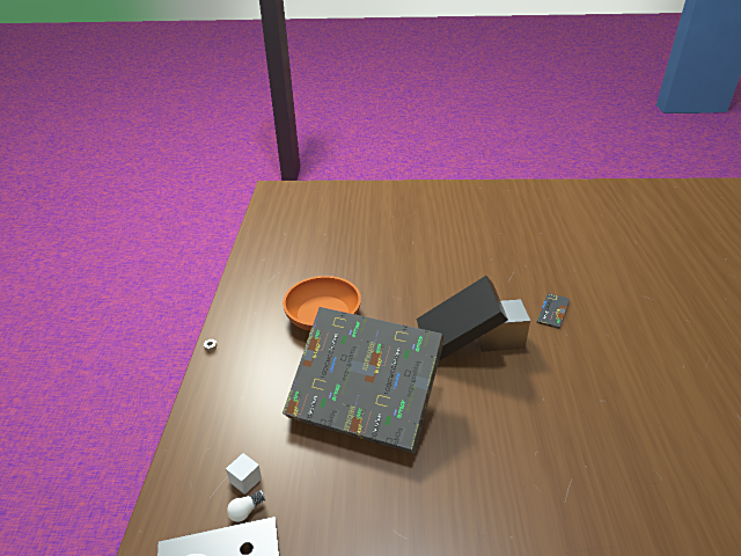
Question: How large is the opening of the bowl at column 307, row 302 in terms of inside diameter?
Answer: about 4 inches

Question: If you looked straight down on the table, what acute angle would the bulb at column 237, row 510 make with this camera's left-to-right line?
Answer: about 36 deg

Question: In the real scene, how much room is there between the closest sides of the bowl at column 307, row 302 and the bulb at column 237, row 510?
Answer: about 10 inches

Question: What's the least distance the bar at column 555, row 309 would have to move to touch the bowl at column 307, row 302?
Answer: about 10 inches

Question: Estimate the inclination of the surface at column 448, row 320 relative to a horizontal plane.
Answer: about 36 deg

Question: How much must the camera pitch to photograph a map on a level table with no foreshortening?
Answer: about 53 deg

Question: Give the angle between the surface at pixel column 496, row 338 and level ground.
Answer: about 90 deg

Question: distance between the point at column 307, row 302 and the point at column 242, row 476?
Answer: about 13 inches

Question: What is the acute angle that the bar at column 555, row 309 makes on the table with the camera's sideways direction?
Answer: about 64 deg

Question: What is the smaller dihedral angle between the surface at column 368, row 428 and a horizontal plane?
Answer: about 29 deg

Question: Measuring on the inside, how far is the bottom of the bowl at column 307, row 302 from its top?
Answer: about 1 inch

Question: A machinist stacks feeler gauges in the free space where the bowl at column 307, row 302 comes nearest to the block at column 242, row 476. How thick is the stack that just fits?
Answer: about 9 inches

